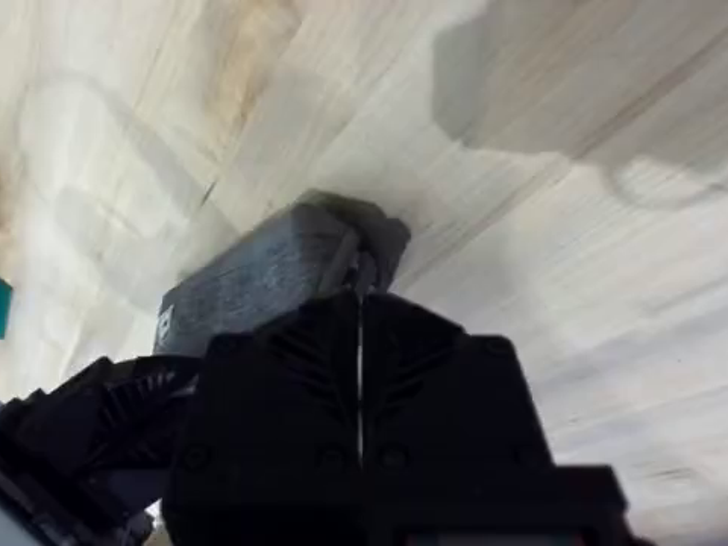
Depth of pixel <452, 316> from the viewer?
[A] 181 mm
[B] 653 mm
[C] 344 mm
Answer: C
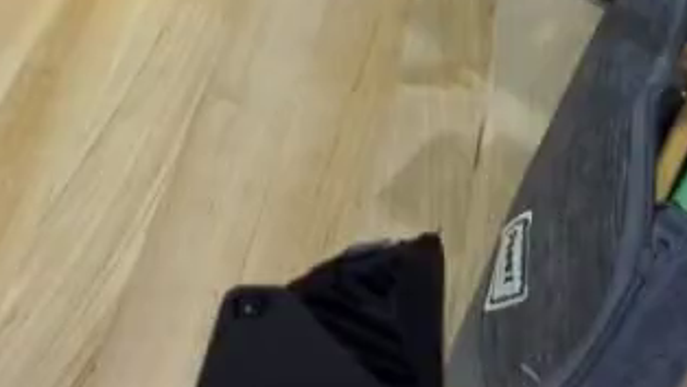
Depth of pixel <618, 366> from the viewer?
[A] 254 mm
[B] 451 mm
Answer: A
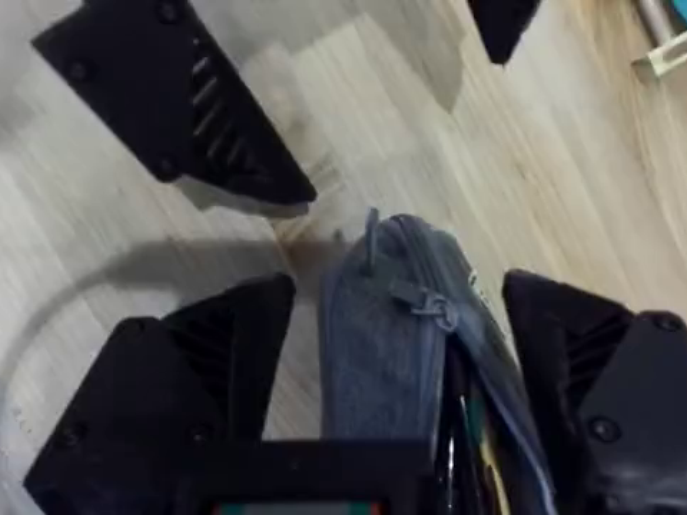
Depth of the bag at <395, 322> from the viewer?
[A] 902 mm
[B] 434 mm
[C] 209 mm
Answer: C
